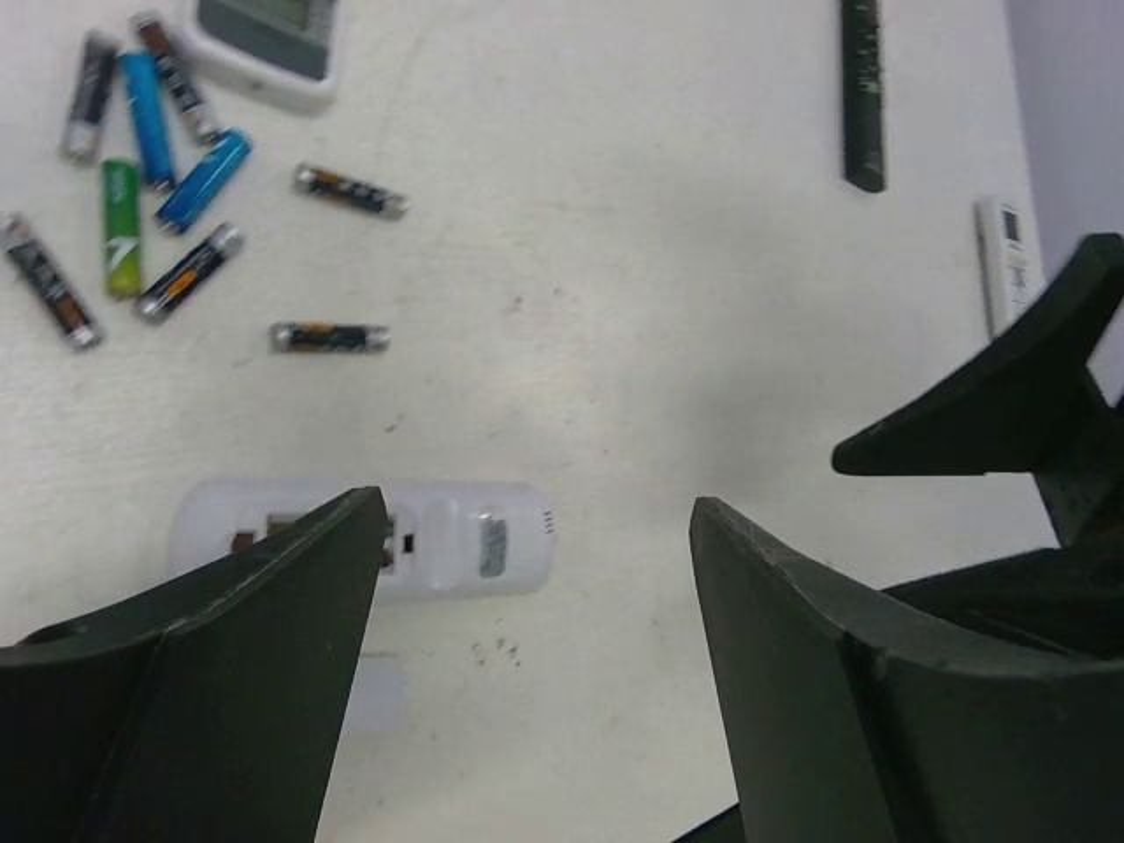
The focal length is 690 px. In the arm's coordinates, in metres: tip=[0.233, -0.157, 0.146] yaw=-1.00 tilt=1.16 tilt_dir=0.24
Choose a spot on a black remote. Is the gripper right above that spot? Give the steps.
Black remote: at (864, 157)
Spot straight below the gripper: (334, 519)
Gap right in the image ≈ 0.343 m
Gap up in the image ≈ 0.259 m
Image right, in the arm's axes = (cos(yaw), sin(yaw)) = (cos(-1.00), sin(-1.00)) = (0.540, -0.841)
Image up, in the arm's axes = (-sin(yaw), cos(yaw)) = (0.841, 0.540)
Move = gap right · image right + gap up · image up = 0.343 · (0.540, -0.841) + 0.259 · (0.841, 0.540) = (0.403, -0.149) m
Goal = tip + move = (0.233, -0.157) + (0.403, -0.149) = (0.636, -0.306) m
Length of the move = √(0.403² + (-0.149)²) = 0.430 m
Lined up (within 0.02 m)? 0.430 ≥ 0.02, so no
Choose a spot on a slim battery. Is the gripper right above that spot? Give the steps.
Slim battery: at (44, 281)
Spot straight below the gripper: (334, 519)
Gap right in the image ≈ -0.094 m
Gap up in the image ≈ 0.068 m
Image right, in the arm's axes = (cos(yaw), sin(yaw)) = (cos(-1.00), sin(-1.00)) = (0.540, -0.841)
Image up, in the arm's axes = (-sin(yaw), cos(yaw)) = (0.841, 0.540)
Move = gap right · image right + gap up · image up = -0.094 · (0.540, -0.841) + 0.068 · (0.841, 0.540) = (0.006, 0.116) m
Goal = tip + move = (0.233, -0.157) + (0.006, 0.116) = (0.239, -0.041) m
Length of the move = √(0.006² + 0.116²) = 0.116 m
Lined up (within 0.02 m)? 0.116 ≥ 0.02, so no
